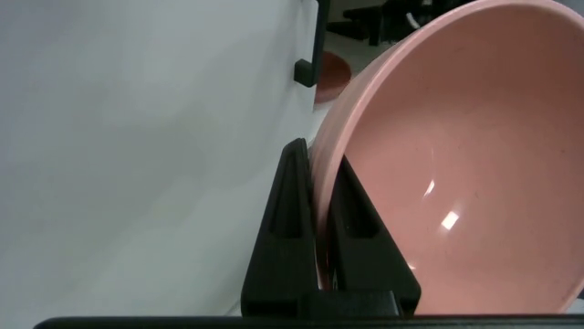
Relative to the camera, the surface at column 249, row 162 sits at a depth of 29.0 cm.
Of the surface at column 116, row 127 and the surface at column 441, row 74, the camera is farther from the surface at column 116, row 127.
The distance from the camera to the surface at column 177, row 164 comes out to 20.9 cm.
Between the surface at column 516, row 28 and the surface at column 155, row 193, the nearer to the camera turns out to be the surface at column 516, row 28.
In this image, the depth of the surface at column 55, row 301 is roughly 18.6 cm.
